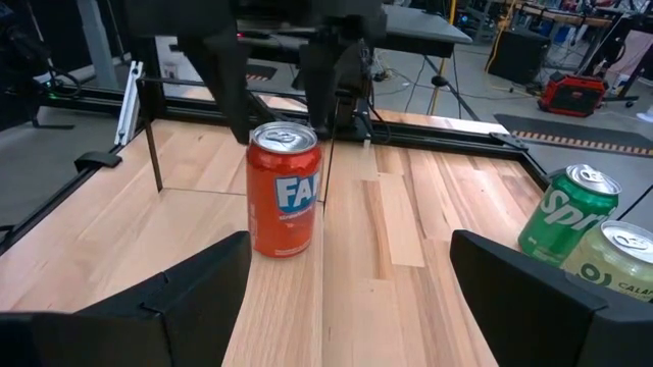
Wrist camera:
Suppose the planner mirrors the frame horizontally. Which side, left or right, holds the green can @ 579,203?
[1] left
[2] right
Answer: 1
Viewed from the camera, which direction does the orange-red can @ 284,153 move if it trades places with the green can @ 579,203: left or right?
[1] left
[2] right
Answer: 2
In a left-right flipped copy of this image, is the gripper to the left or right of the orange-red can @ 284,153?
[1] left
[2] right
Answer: 1
